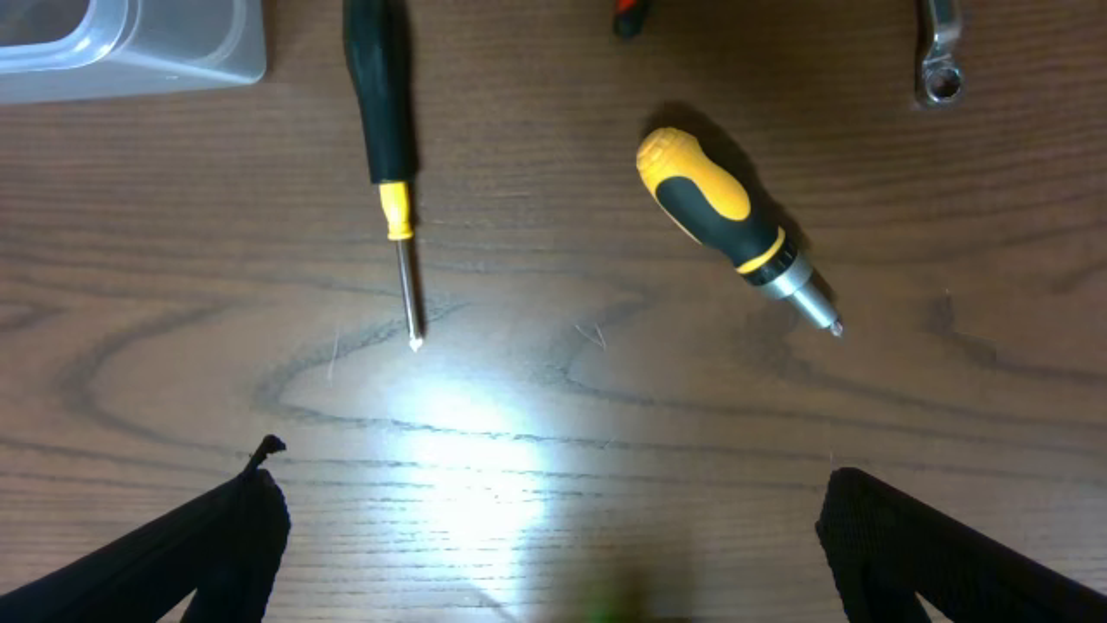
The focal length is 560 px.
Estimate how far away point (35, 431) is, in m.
0.279
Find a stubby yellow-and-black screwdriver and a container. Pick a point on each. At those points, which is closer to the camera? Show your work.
Stubby yellow-and-black screwdriver: pixel (697, 191), depth ≈ 21.2 cm
Container: pixel (87, 49), depth ≈ 14.7 cm
Comparison: 14.7 < 21.2
Closer to the camera: container
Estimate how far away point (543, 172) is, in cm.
24.2
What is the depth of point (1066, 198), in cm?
23.4
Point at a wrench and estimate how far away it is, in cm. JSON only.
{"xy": [940, 83], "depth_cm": 22.4}
